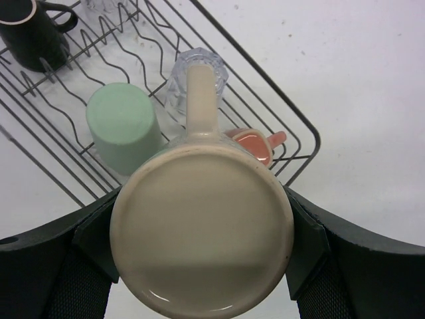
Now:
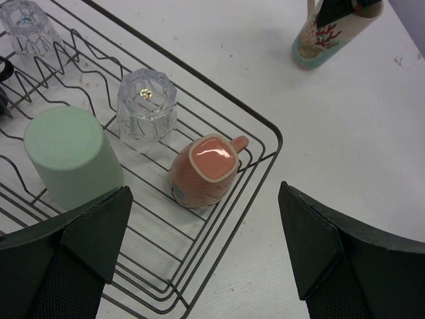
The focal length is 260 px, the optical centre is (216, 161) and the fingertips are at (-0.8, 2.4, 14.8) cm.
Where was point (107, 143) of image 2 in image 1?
[155, 123]
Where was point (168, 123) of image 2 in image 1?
[214, 106]
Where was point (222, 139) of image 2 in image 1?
[261, 136]
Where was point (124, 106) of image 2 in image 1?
[176, 83]
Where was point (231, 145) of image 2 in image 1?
[268, 142]
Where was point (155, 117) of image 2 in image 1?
[202, 99]
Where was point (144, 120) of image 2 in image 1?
[192, 101]
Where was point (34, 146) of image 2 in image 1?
[93, 116]
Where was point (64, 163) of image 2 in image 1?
[117, 138]
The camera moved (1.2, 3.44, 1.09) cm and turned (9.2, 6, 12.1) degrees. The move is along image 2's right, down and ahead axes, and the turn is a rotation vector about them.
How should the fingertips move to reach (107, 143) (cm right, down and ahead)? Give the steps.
Same point in image 1: (155, 123)
Lens distortion: small
Corrected for the turn = (155, 123) rotated by (-9.2, -6, -12.1) degrees = (124, 181)
Parallax in y = 181 − 143 = 38 px
Pixels from centre = 181 − 161 = 20 px
Depth = (focal length × move down − pixels from centre × move ahead) ÷ parallax = (260 × 3.44 − 20 × 1.09) ÷ 38 = (894.4 − 21.8) ÷ 38 = 872.6 ÷ 38 = 23.0 cm
Right of the camera = (x − centre x) × depth ÷ focal length = (107 − 216) × 23.0 ÷ 260 = -9.6 cm
Down from the camera = (y − centre y) × depth ÷ focal length = (143 − 161) × 23.0 ÷ 260 = -1.6 cm
Offset = (right, down, depth) − fingertips = (-9.6, -1.6, 23.0) − (-0.8, 2.4, 14.8) = (-8.8, -4.0, 8.2) cm
Between the fingers? no
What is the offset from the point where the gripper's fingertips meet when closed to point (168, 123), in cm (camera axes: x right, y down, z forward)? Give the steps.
Same point in image 1: (214, 106)
Lens distortion: small
Corrected for the turn = (214, 106) rotated by (-9.2, -6, -12.1) degrees = (180, 152)
Parallax in y = 152 − 123 = 29 px
Pixels from centre = 152 − 161 = -9 px
Depth = (focal length × move down − pixels from centre × move ahead) ÷ parallax = (260 × 3.44 − (-9) × 1.09) ÷ 29 = (894.4 − (-9.81)) ÷ 29 = 904.21 ÷ 29 = 31.2 cm
Right of the camera = (x − centre x) × depth ÷ focal length = (168 − 216) × 31.2 ÷ 260 = -5.8 cm
Down from the camera = (y − centre y) × depth ÷ focal length = (123 − 161) × 31.2 ÷ 260 = -4.6 cm
Offset = (right, down, depth) − fingertips = (-5.8, -4.6, 31.2) − (-0.8, 2.4, 14.8) = (-5.0, -7.0, 16.4) cm
Between the fingers? no
